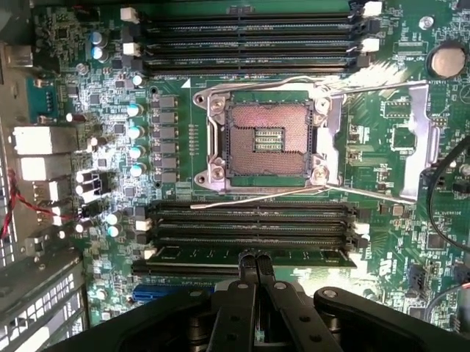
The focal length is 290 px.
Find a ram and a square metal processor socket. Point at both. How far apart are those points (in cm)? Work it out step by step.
Ram: at (213, 256), depth ≈ 19.6 cm
Square metal processor socket: at (269, 138), depth ≈ 19.8 cm
Offset in the image plane ≈ 8.9 cm
Depth offset = 19.8 - 19.6 = 0.2 cm
Total distance = √(offset in the image plane² + depth offset²) = √(8.9² + 0.2²) = 8.9 cm
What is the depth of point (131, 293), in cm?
22.6
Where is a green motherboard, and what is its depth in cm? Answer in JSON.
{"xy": [396, 131], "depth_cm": 19.4}
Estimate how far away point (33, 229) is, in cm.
19.7
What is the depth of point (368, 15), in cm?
17.1
